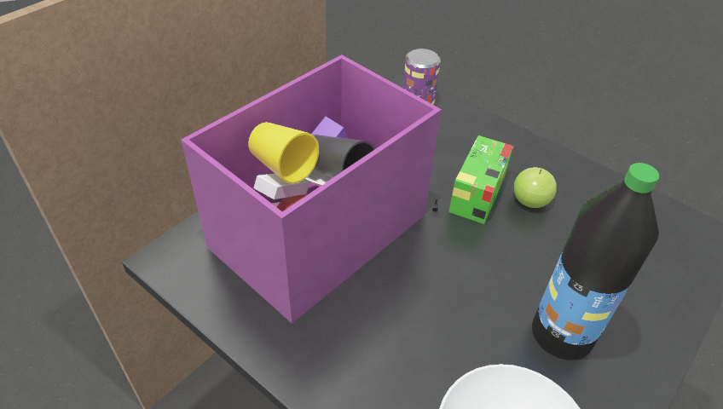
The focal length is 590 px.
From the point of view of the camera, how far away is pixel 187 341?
1598 millimetres

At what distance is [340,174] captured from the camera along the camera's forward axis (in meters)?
0.737

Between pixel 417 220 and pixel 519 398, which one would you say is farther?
pixel 417 220

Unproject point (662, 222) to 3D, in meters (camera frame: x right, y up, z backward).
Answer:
(0.512, -0.031, -1.001)

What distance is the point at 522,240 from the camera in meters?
0.963

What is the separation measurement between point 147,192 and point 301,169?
51.9 centimetres

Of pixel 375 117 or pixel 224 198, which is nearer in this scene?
pixel 224 198

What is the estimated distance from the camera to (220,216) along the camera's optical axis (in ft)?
2.684

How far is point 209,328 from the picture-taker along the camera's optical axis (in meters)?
0.829

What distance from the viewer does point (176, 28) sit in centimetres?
107.5

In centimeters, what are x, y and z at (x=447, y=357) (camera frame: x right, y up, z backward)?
(11.8, -21.0, -80.9)

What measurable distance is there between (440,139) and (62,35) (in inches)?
26.38

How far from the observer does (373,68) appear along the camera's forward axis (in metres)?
2.829

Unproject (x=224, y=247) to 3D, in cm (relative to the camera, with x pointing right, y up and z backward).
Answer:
(-20.3, -6.4, -87.4)

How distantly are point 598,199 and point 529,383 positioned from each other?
255 millimetres

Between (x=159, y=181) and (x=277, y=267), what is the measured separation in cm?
56.9

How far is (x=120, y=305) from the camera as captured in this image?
4.330ft

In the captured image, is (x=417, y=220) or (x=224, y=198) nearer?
(x=224, y=198)

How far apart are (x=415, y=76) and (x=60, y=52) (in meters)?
0.606

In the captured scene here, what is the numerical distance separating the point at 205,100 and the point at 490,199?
631 millimetres

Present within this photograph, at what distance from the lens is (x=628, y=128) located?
2564 mm
